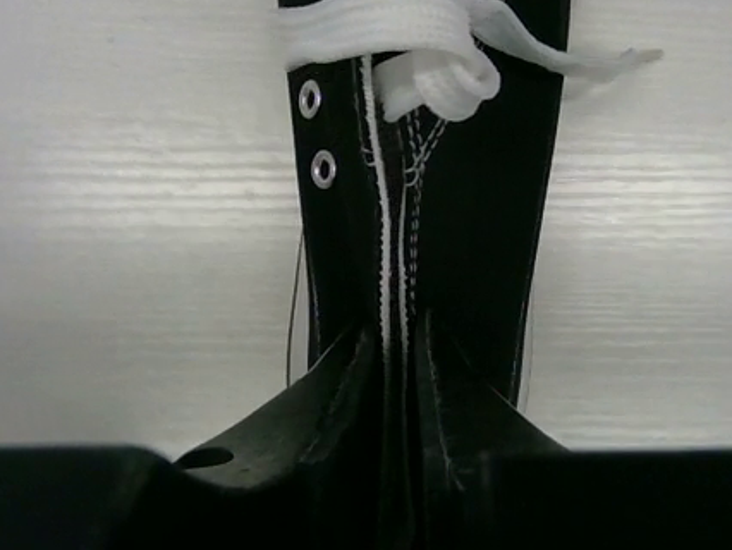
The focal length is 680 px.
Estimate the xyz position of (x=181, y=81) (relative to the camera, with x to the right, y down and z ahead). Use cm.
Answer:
(-5.5, -5.8, 20.4)

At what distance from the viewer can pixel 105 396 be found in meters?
0.21

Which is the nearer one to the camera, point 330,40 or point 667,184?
point 330,40

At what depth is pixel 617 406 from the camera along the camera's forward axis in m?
0.20

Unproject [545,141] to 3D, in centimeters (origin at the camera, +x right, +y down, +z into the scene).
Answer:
(5.0, -3.7, 18.5)

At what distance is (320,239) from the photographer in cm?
15.7

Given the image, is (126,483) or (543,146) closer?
(126,483)

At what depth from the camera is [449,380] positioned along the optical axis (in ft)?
0.33

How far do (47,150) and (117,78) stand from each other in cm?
3.0

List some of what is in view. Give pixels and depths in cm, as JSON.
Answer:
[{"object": "black shoe", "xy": [420, 153], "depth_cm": 15.1}]

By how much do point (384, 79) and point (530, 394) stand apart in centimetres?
10.8

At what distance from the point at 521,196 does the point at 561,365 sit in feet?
0.18

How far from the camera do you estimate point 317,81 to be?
149 millimetres

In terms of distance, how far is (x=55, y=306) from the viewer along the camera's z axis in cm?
21.0

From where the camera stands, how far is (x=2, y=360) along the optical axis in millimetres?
212

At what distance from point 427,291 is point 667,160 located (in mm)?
96

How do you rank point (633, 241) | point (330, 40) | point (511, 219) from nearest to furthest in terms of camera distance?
point (330, 40)
point (511, 219)
point (633, 241)

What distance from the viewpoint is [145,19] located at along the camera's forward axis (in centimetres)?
20.4
